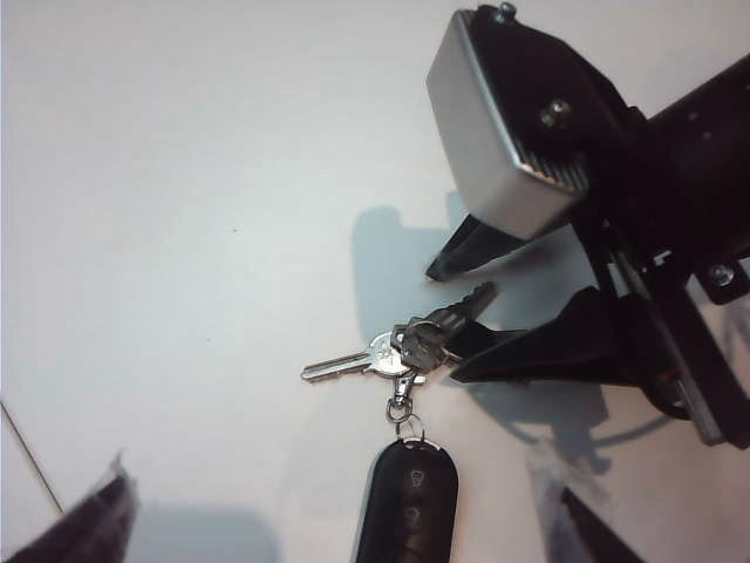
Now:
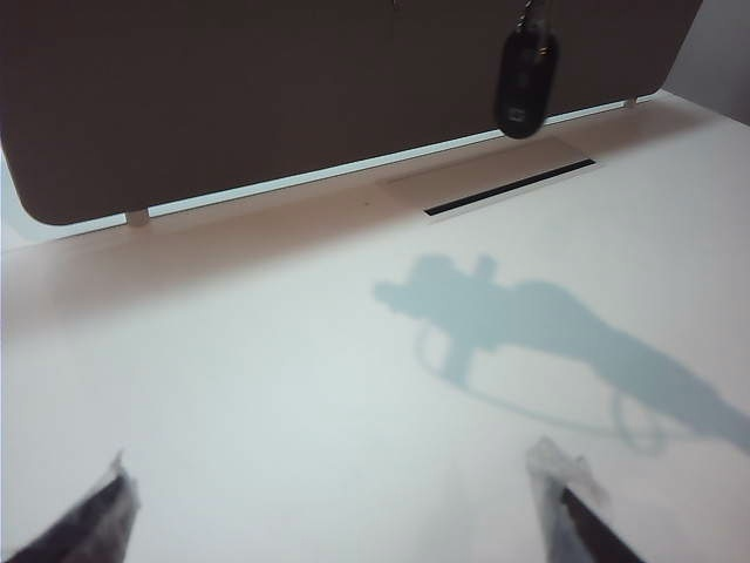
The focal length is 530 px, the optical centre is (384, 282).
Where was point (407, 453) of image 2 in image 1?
[400, 59]
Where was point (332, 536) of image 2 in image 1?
[313, 141]
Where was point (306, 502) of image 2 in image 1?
[278, 108]
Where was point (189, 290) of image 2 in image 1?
out of view
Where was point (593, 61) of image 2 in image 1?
out of view
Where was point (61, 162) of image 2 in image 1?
out of view
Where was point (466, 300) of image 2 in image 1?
out of view
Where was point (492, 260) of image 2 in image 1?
out of view
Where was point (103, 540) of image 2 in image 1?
on the gripper
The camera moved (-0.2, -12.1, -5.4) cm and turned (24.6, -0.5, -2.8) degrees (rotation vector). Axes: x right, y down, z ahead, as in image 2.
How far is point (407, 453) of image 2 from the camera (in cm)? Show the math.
Same point in image 1: (400, 59)
Lens distortion: small
With the camera's turn undone = (400, 59) rotated by (-24.6, 0.5, 2.8) degrees = (408, 299)
Parallax in y = 299 - 453 = -154 px
Pixels from centre = 299 - 282 = 17 px
Depth = (focal length · move down - pixels from centre · move ahead) / parallax = (530 · (-12.1) - 17 · (-5.4)) / (-154) = (-6413 - (-91.8)) / (-154) = -6321.2 / (-154) = 41.0 cm
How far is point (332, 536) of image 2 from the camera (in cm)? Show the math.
Same point in image 1: (313, 141)
Lens distortion: small
With the camera's turn undone = (313, 141) rotated by (-24.6, 0.5, 2.8) degrees = (320, 369)
Parallax in y = 369 - 536 = -167 px
Pixels from centre = 369 - 282 = 87 px
Depth = (focal length · move down - pixels from centre · move ahead) / parallax = (530 · (-12.1) - 87 · (-5.4)) / (-167) = (-6413 - (-469.8)) / (-167) = -5943.2 / (-167) = 35.6 cm
